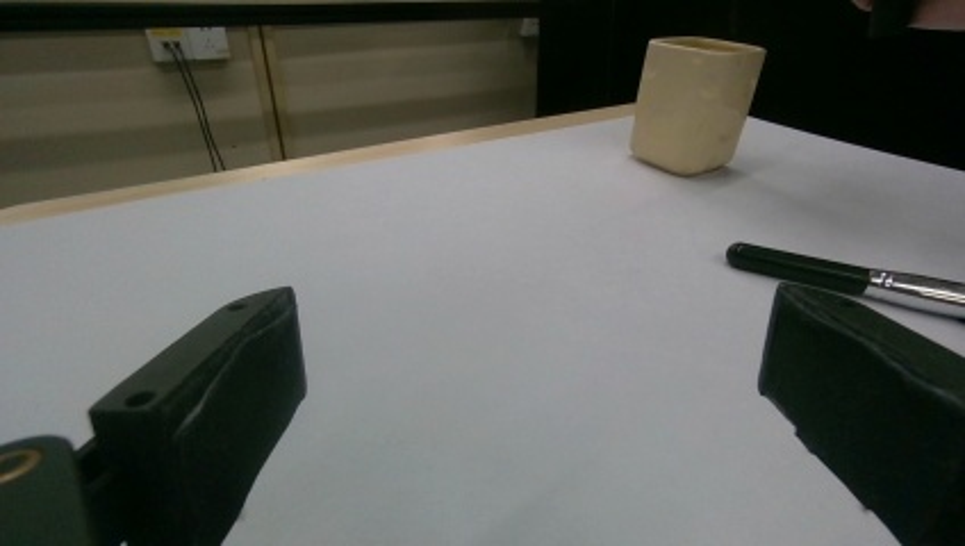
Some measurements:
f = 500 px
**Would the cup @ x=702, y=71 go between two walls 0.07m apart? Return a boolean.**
false

